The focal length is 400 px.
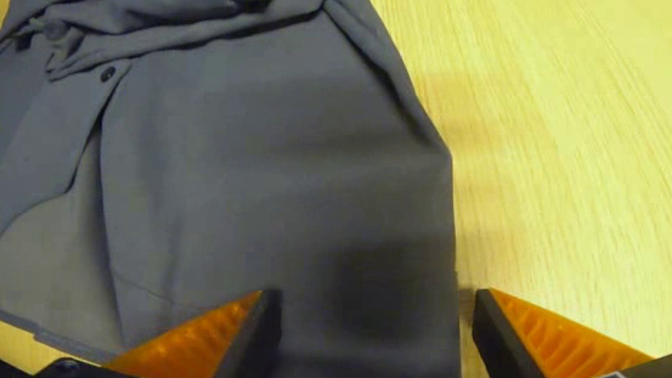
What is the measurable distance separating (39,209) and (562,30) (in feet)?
1.20

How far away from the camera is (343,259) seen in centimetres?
16.1

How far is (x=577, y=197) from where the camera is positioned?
16.1 cm

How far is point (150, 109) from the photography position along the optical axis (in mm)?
212

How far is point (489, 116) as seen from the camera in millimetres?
188

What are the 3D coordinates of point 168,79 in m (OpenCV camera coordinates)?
(-0.108, -0.075, 0.222)

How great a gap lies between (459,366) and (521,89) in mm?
164

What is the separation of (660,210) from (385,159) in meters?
0.15

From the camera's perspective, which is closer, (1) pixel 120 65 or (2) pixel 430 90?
(2) pixel 430 90

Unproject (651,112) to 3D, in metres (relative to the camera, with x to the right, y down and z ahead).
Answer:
(0.188, -0.044, 0.172)

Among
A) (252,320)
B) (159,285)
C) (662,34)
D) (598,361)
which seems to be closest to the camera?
(598,361)

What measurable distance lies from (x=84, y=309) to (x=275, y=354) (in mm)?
104

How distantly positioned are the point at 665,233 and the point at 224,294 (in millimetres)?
212

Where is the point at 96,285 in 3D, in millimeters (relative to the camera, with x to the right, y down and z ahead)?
(-121, 60, 166)

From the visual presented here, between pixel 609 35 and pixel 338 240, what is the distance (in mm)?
239

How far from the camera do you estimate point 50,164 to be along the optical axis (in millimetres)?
203

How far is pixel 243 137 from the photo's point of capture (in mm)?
196

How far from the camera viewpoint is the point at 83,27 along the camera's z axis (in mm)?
241

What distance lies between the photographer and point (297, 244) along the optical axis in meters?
0.17

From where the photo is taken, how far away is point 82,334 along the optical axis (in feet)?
0.50

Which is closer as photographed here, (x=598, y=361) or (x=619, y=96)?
(x=598, y=361)

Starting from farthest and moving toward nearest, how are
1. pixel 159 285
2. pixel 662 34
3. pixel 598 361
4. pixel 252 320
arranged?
pixel 662 34 > pixel 159 285 > pixel 252 320 > pixel 598 361
